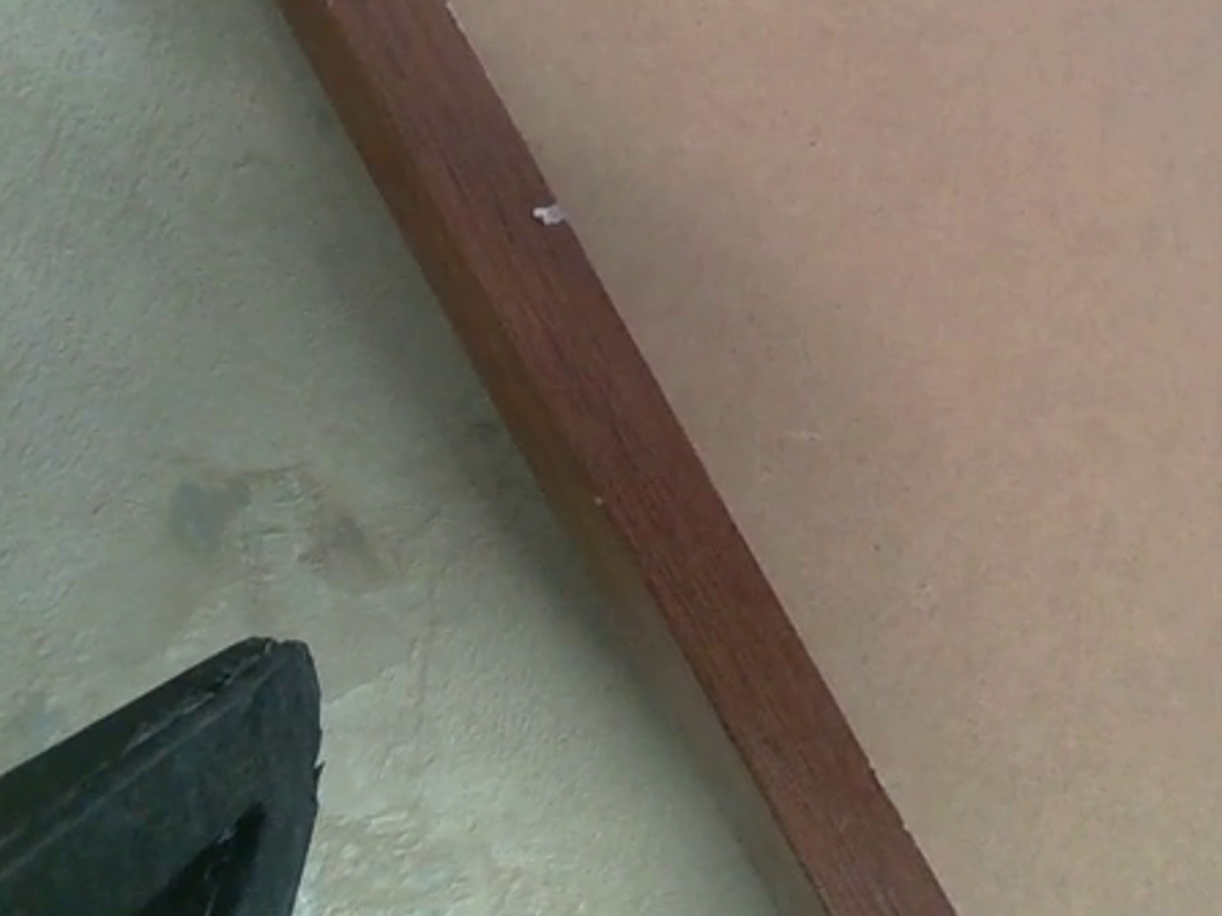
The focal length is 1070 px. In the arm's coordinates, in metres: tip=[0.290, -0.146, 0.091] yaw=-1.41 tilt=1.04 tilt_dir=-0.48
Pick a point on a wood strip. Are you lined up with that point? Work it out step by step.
Wood strip: pixel (580, 400)
Spot straight below the gripper: (380, 692)
Offset right in the picture ~ 0.005 m
Offset up in the picture ~ 0.036 m
Picture right, in the arm's axes = (cos(yaw), sin(yaw)) = (cos(-1.41), sin(-1.41)) = (0.160, -0.987)
Picture up, in the arm's axes = (-sin(yaw), cos(yaw)) = (0.987, 0.160)
Move = offset right * picture right + offset up * picture up = 0.005 * (0.160, -0.987) + 0.036 * (0.987, 0.160) = (0.036, 0.001) m
Goal = tip + move = (0.290, -0.146) + (0.036, 0.001) = (0.326, -0.145) m
Distance to move = sqrt(0.036**2 + 0.001**2) = 0.036 m
Lined up (within 0.02 m)? 0.036 >= 0.02, so no
